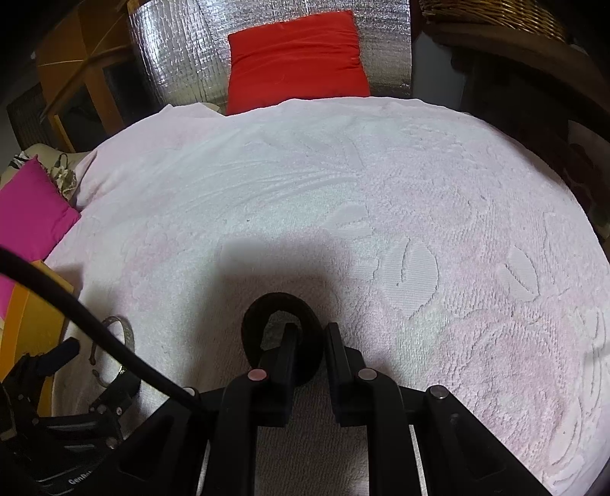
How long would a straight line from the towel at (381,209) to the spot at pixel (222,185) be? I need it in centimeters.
16.5 centimeters
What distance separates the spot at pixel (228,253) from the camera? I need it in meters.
0.167 meters
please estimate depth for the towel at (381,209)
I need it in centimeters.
17.5 centimeters
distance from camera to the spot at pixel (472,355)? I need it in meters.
0.106 meters
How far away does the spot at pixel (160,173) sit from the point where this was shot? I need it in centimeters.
30.7 centimeters
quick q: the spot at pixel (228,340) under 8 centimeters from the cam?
Nope
